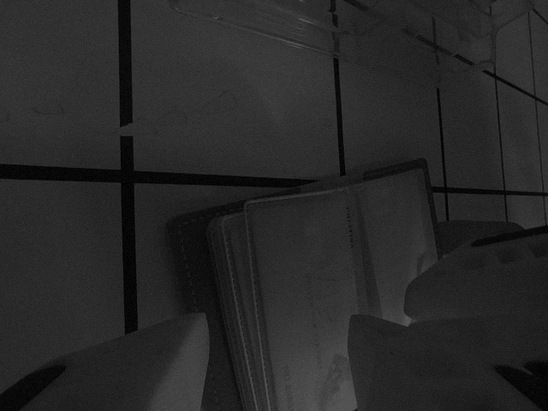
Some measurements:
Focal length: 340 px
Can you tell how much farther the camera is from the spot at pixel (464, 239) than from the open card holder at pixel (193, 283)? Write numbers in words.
Nine centimetres.
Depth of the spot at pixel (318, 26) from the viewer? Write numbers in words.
Sixteen centimetres.
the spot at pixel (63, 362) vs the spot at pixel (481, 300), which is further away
The spot at pixel (481, 300).
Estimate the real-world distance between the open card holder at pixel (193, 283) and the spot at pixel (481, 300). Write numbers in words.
Eleven centimetres.
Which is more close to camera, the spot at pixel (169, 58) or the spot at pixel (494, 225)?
The spot at pixel (169, 58).
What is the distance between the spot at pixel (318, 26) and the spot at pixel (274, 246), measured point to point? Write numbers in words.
Eleven centimetres.
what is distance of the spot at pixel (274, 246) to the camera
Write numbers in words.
Thirteen centimetres.
